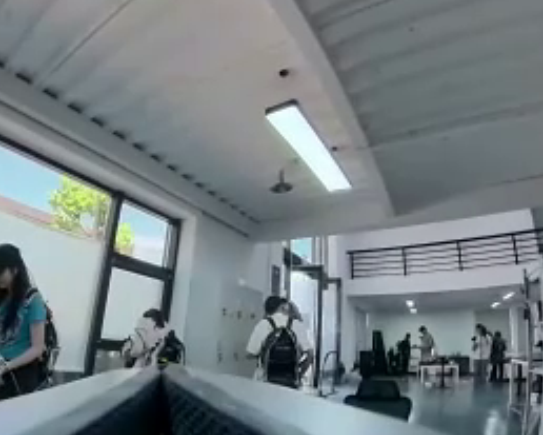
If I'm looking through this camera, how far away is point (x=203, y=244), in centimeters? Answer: about 356 cm
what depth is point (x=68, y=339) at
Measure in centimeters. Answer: about 226 cm
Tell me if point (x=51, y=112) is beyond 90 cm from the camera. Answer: yes
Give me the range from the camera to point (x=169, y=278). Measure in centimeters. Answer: about 339 cm
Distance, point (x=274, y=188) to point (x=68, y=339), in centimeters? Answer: about 221 cm
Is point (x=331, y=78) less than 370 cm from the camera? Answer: yes
